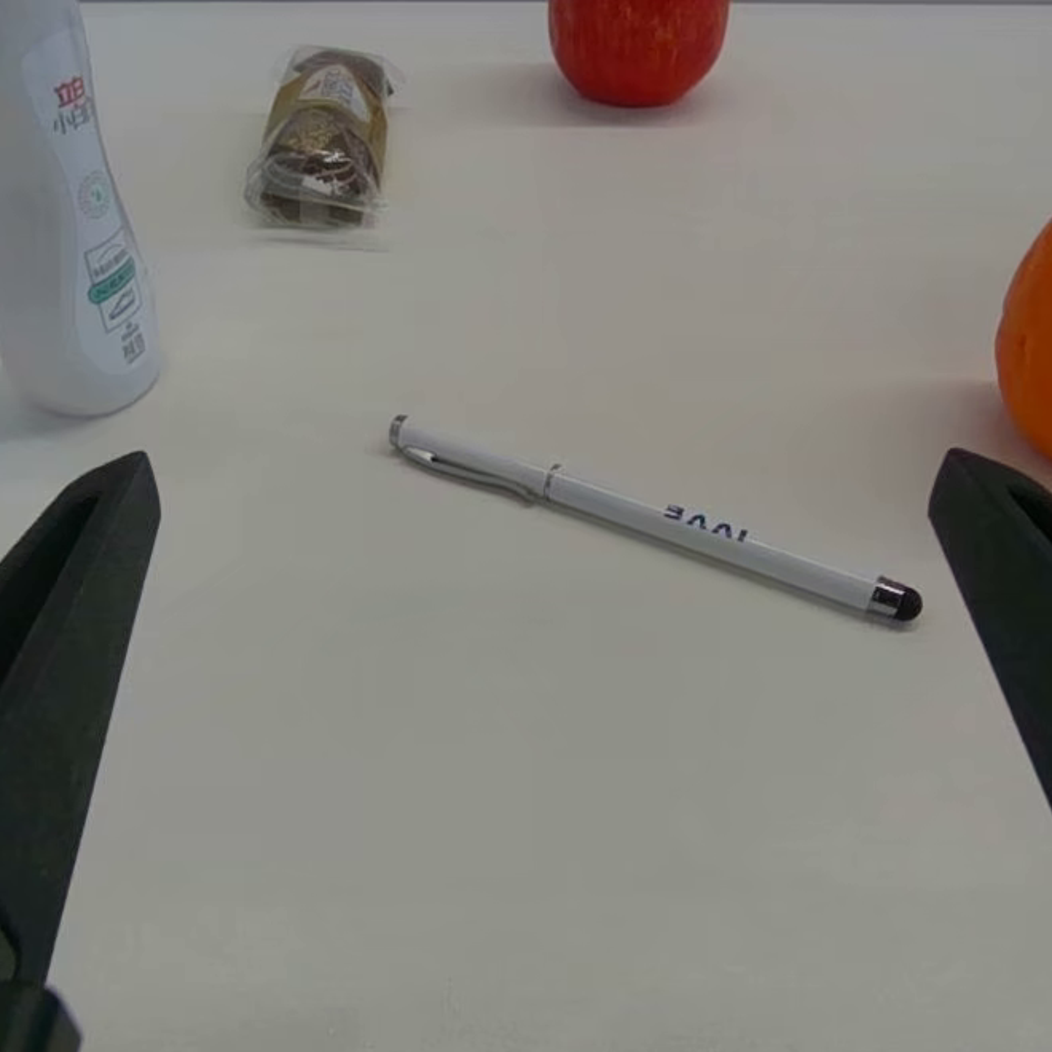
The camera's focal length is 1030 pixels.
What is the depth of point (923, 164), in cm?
41.1
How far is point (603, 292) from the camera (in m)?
0.337
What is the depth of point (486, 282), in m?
0.343
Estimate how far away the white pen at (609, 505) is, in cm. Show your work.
Real span ≈ 13.6 cm
Edge pixels: (389, 433), (919, 607)
Span in the image = sqrt((919 - 389)^2 + (607 - 433)^2) = 558 px
Depth = focal length * real span / span in the image = 1030 * 13.6 / 558 = 25.1 cm
